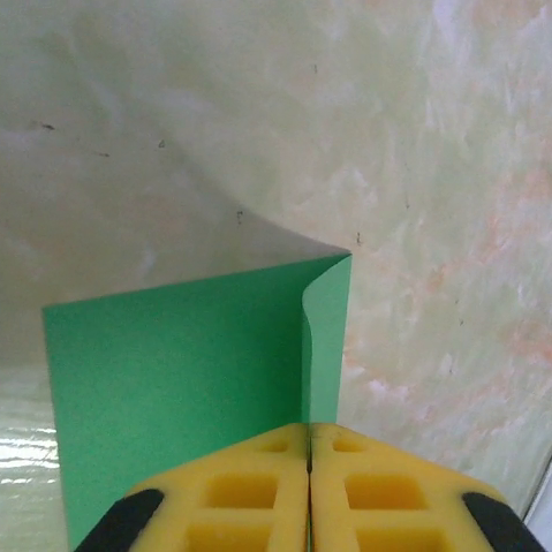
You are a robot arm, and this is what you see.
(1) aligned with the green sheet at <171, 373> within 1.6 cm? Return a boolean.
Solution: False
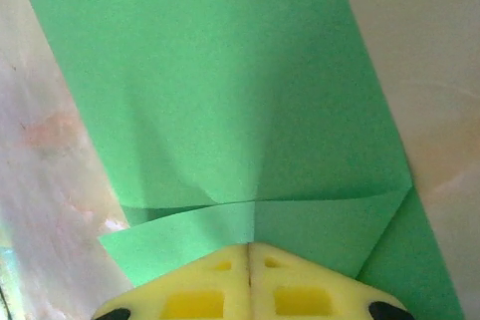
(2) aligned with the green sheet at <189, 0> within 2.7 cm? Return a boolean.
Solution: False
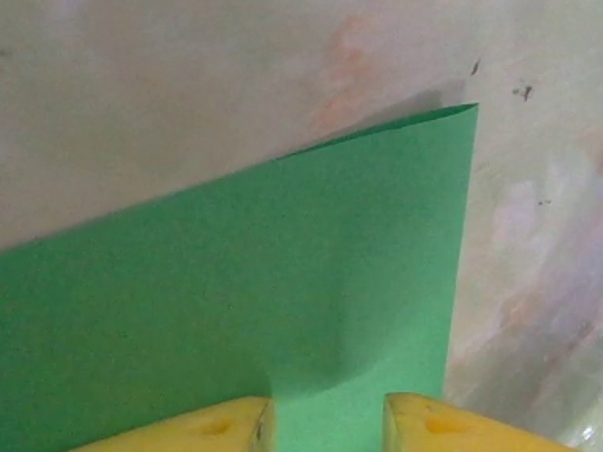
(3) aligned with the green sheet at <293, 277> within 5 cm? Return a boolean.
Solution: True
